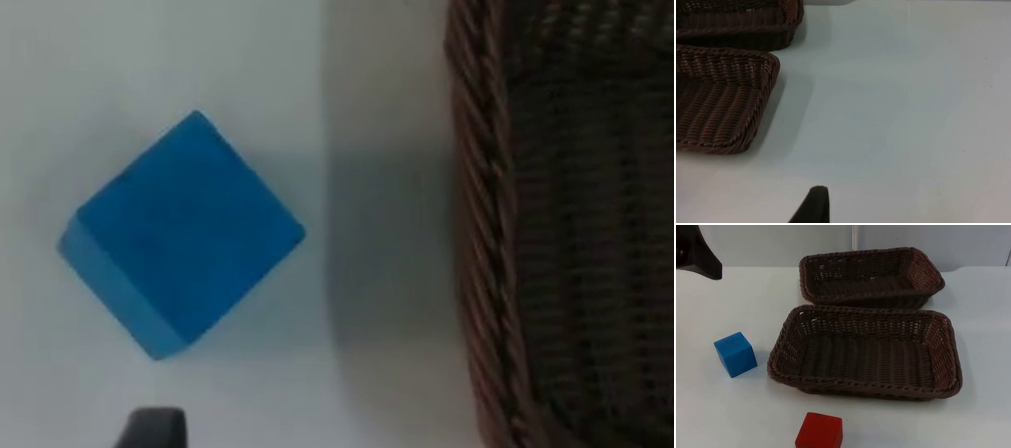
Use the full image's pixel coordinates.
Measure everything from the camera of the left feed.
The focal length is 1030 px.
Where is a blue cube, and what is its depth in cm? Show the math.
Pixel: (184, 233)
Opposite edges: (121, 172), (237, 303)
Size in pixels = √((237 − 121)² + (303 − 172)²) = 175 px
Physical size ≈ 4.9 cm
Distance from the camera = focal length × physical size / size in pixels = 1030 × 4.9 / 175 = 28.8 cm
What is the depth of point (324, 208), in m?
0.36
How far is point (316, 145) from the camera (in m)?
0.36
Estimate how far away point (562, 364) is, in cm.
34.7
